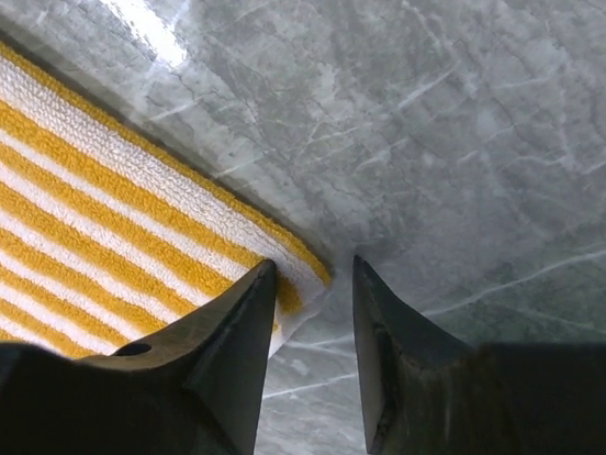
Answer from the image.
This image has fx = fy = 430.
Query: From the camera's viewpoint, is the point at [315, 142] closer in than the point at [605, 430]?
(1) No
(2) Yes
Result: 1
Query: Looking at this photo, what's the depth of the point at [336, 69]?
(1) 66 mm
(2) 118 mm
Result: 2
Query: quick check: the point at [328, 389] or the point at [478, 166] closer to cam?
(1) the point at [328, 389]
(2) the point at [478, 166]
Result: 2
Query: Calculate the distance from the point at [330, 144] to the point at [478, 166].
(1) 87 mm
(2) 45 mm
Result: 2
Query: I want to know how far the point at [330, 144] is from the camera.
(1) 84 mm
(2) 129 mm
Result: 2
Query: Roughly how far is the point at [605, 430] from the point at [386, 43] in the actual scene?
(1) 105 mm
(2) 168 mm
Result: 1
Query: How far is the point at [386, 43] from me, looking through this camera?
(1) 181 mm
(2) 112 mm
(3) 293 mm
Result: 2
